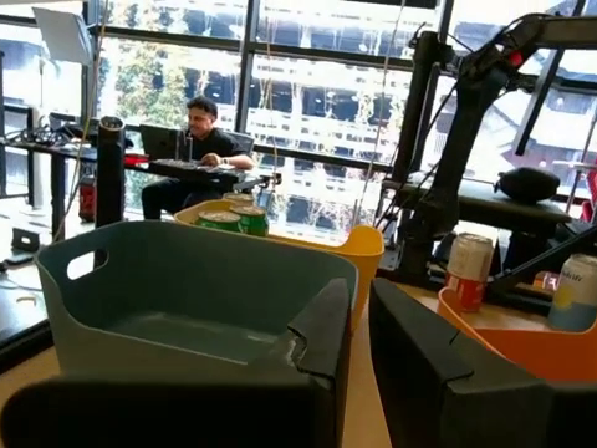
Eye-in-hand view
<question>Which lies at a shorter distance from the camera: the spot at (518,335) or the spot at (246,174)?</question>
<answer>The spot at (518,335)</answer>
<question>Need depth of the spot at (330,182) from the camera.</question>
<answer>3.37 meters</answer>
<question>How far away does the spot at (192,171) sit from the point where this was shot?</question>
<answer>2.29 meters</answer>
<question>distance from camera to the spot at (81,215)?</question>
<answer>3.47 meters</answer>
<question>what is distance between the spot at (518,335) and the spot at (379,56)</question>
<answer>3.11 meters</answer>
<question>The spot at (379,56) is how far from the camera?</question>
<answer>3.14 meters</answer>
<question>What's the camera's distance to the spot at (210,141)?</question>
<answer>2.83 meters</answer>
